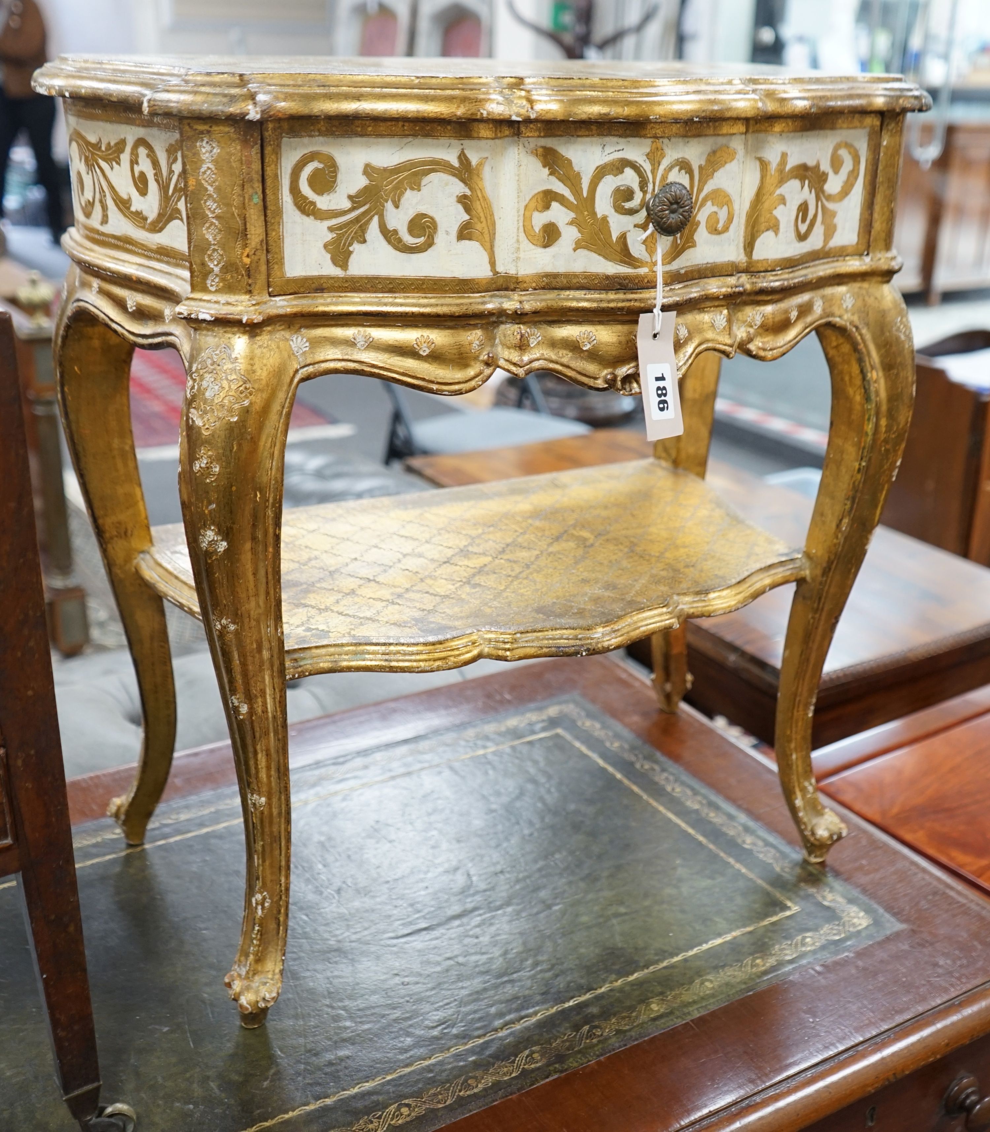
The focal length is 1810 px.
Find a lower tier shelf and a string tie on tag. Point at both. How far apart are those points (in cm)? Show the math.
Lower tier shelf: at (505, 568), depth ≈ 138.1 cm
String tie on tag: at (657, 282), depth ≈ 114.2 cm
Gap across the image ≈ 20.5 cm
Depth gap = 138.1 − 114.2 = 23.9 cm
Total distance = √(gap across the image² + depth gap²) = √(20.5² + 23.9²) = 31.5 cm
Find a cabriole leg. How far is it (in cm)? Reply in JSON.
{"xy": [247, 615], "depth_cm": 113.5}
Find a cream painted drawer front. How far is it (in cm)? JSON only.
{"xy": [558, 205], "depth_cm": 111.4}
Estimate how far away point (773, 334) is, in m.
1.225
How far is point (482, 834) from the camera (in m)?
1.467
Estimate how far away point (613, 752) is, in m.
1.608
